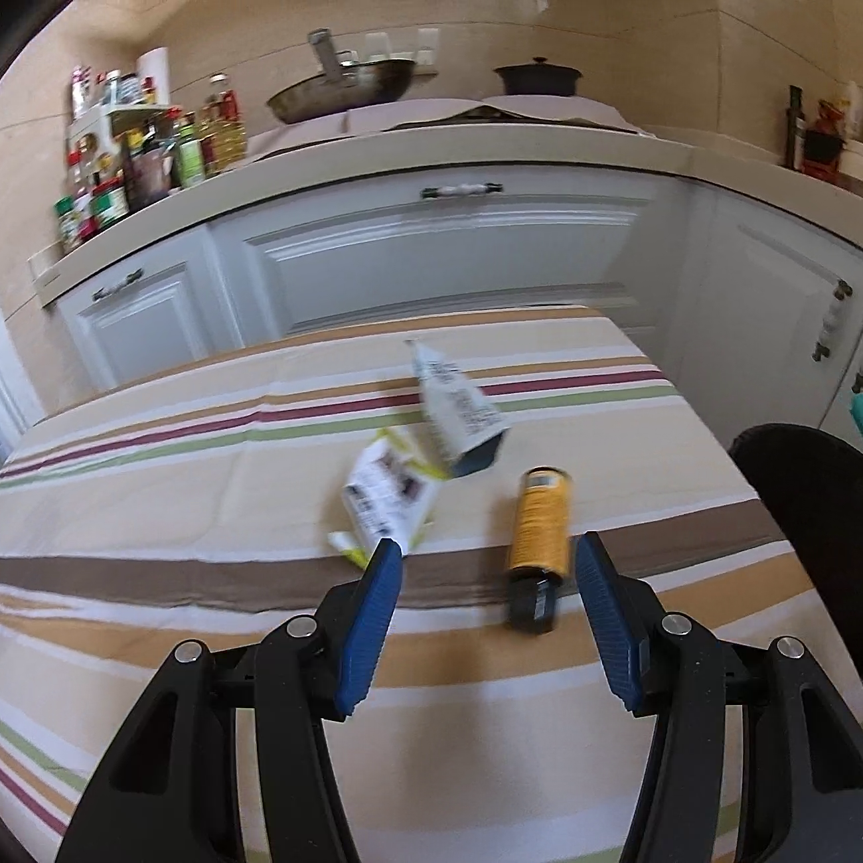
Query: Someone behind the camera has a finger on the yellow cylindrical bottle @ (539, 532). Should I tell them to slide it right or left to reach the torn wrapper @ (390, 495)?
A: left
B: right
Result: A: left
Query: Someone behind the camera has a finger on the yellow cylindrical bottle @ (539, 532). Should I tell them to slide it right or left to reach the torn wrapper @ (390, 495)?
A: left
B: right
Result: A: left
